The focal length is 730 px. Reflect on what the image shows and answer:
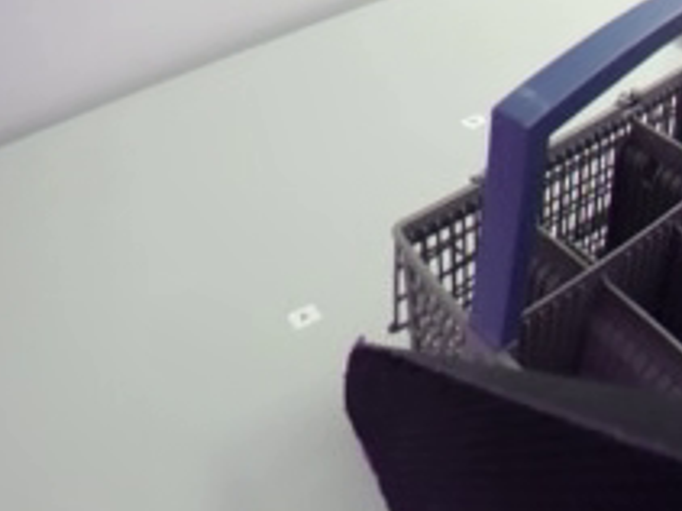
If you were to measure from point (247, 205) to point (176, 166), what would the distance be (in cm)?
9.0

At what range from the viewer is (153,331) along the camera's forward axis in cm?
45.3

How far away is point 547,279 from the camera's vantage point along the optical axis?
317 millimetres

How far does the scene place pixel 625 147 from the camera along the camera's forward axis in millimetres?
374

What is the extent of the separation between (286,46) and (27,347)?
418mm

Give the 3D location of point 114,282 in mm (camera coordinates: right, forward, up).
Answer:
(-156, 492, -20)

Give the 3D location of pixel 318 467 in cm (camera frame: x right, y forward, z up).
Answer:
(-0.7, 36.7, -10.8)

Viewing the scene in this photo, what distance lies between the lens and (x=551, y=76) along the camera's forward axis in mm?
215

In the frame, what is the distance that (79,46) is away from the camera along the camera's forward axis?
662 mm

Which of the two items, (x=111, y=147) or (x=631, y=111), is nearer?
(x=631, y=111)

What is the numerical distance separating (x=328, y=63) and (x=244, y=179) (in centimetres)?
18.7

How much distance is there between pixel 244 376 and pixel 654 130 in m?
0.263

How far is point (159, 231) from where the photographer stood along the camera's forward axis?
1.739 feet

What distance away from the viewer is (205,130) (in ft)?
2.053

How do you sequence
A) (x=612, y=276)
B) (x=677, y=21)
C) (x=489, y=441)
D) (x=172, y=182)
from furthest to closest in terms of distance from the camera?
(x=172, y=182)
(x=612, y=276)
(x=677, y=21)
(x=489, y=441)

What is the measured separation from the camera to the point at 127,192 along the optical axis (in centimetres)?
57.2

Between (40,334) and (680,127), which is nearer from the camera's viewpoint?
(680,127)

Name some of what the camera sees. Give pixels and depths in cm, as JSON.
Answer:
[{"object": "cutlery basket", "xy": [635, 253], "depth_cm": 29.7}]
